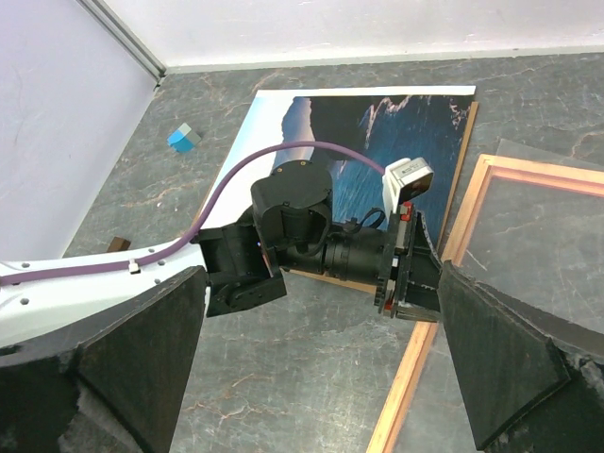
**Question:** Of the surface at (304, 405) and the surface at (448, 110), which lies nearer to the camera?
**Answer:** surface at (304, 405)

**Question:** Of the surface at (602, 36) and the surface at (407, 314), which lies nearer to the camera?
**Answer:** surface at (407, 314)

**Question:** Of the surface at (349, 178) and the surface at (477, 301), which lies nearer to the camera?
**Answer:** surface at (477, 301)

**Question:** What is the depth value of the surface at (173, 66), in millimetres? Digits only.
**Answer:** 962

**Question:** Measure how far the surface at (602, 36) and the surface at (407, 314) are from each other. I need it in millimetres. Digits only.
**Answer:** 474

